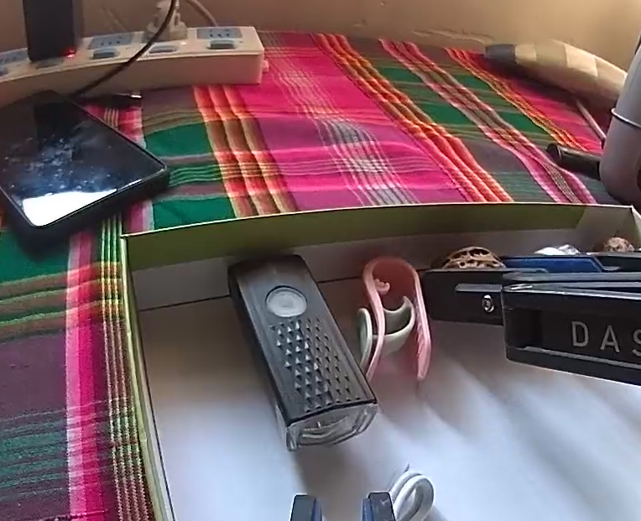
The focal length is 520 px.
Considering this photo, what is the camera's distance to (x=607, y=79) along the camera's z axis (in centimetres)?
44.3

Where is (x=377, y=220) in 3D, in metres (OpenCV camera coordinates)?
(0.021, -0.015, 0.191)

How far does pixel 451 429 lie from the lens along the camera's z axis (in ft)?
0.523

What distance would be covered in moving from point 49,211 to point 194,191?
69 mm

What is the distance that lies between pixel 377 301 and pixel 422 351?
0.023 meters

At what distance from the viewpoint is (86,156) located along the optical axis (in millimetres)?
244

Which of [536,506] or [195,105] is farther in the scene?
[195,105]

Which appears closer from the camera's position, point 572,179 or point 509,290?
point 509,290

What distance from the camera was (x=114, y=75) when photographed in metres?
0.323

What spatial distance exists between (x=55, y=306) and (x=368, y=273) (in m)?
0.118

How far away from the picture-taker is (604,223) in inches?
9.19

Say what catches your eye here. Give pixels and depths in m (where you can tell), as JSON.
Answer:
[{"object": "power strip", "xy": [106, 65], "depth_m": 0.317}, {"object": "dark phone", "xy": [64, 161], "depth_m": 0.240}, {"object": "coiled white USB cable", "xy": [412, 497]}]

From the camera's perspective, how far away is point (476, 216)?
20.7 cm

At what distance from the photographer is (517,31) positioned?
562 millimetres

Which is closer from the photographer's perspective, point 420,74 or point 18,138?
point 18,138

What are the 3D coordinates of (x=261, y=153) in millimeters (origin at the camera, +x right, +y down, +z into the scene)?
(-32, -59, 278)

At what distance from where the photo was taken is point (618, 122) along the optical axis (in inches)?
11.56

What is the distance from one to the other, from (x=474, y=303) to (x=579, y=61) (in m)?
0.421
